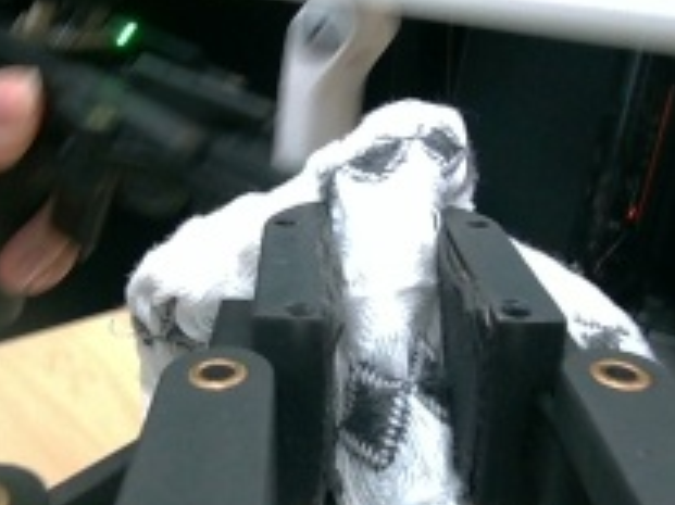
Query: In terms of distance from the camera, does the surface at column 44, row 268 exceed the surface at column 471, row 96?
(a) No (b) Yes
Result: a
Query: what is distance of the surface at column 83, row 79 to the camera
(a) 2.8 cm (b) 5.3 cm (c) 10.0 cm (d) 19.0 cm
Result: d
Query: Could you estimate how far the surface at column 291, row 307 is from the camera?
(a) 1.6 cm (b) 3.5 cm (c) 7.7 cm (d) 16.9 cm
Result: c
